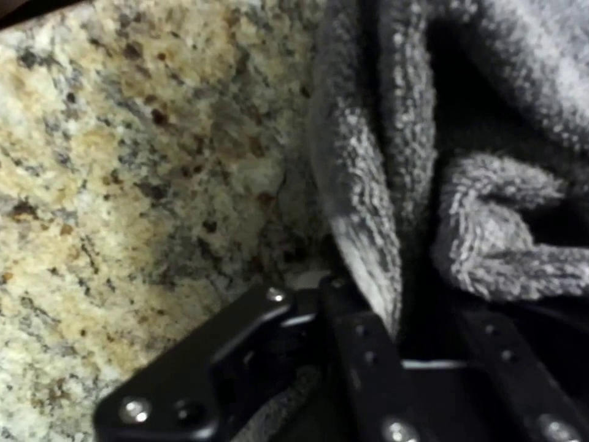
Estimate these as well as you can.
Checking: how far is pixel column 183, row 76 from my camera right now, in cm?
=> 16.1 cm
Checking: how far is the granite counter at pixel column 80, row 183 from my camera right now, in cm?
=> 15.8 cm
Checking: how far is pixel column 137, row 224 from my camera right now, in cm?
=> 16.5 cm
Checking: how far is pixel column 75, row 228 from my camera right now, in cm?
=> 16.0 cm
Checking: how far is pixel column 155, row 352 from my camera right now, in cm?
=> 17.2 cm
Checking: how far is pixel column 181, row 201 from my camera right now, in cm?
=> 16.7 cm
